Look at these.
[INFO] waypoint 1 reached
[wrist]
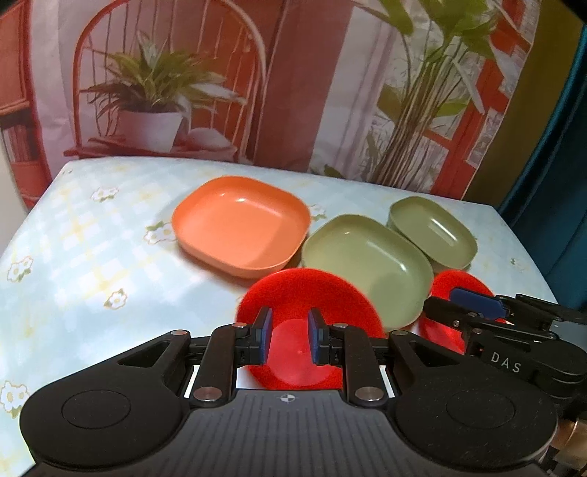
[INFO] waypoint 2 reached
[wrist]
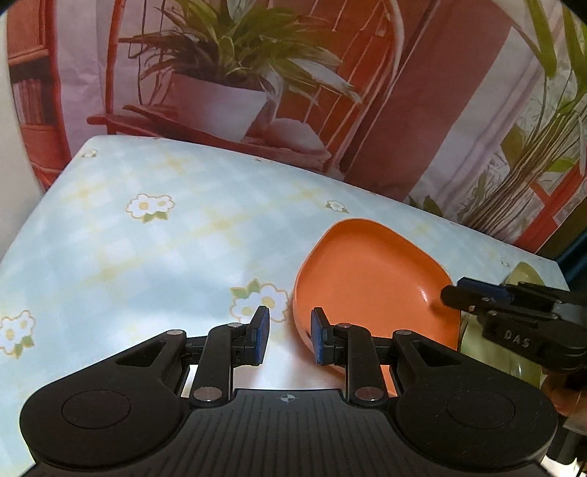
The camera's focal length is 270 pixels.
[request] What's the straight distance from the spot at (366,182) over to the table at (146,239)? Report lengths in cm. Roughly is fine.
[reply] 34cm
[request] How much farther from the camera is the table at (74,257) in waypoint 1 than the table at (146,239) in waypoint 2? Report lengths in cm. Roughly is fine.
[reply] 4cm
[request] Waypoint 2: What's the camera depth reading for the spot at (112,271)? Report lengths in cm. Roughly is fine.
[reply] 18cm
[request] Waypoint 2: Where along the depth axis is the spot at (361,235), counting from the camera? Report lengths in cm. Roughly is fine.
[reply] 24cm
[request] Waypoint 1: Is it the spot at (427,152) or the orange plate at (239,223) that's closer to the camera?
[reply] The orange plate at (239,223)
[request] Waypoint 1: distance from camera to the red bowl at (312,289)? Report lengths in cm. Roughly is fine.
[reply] 24cm
